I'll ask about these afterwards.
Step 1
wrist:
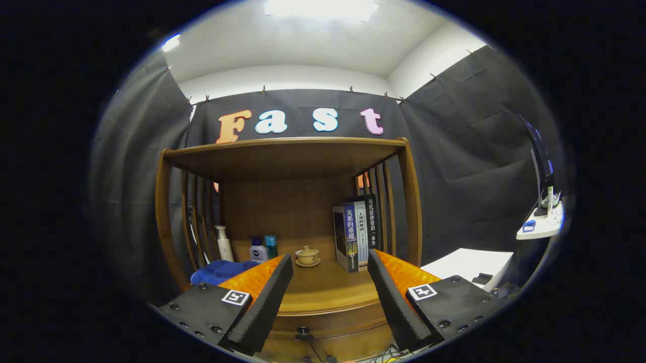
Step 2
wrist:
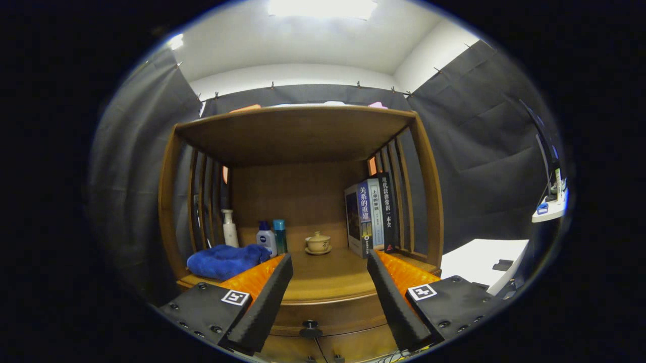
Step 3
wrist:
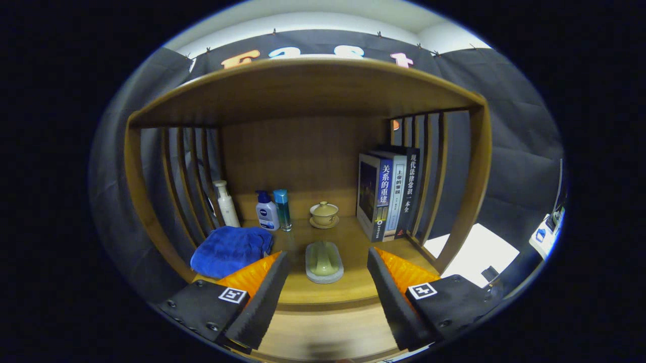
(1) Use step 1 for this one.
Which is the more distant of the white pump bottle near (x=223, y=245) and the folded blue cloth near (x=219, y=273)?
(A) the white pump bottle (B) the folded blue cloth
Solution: A
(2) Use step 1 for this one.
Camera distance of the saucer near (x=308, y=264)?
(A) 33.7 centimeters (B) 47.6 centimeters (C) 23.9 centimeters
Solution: B
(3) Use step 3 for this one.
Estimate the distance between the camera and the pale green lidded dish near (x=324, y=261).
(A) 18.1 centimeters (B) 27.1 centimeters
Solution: B
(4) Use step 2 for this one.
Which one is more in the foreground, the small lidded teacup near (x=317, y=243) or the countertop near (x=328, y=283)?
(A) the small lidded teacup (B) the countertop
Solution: B
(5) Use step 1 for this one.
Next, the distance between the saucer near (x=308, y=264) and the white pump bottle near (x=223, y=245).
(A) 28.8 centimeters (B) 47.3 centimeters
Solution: A
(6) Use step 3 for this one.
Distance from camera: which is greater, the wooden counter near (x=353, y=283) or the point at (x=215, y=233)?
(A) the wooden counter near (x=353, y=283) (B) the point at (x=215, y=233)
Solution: B
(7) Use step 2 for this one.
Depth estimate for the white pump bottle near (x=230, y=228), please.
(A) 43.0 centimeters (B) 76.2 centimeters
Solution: A
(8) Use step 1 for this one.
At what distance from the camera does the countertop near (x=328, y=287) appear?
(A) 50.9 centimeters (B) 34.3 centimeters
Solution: B
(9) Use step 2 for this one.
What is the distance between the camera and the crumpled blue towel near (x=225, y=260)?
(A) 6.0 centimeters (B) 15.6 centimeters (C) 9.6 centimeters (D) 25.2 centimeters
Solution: D
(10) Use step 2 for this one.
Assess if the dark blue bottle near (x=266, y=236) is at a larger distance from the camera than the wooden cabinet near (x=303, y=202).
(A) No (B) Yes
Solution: A
